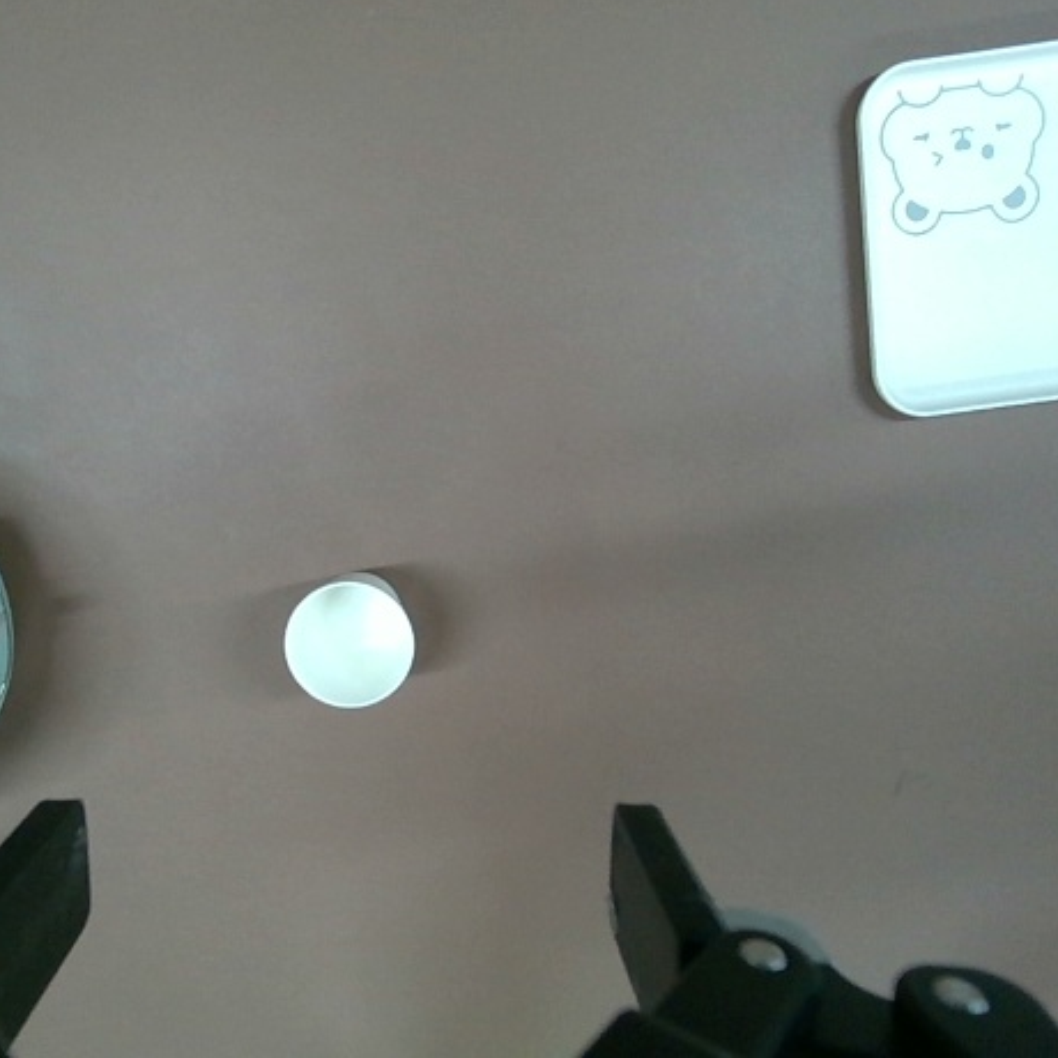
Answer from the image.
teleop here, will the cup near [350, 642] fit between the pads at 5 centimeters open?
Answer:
no
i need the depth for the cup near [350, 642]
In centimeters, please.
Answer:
54.6 centimeters
